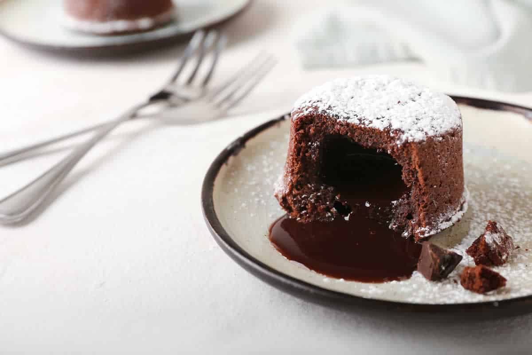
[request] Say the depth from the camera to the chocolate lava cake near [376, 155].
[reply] about 14.9 inches
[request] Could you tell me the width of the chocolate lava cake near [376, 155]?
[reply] about 2.8 inches
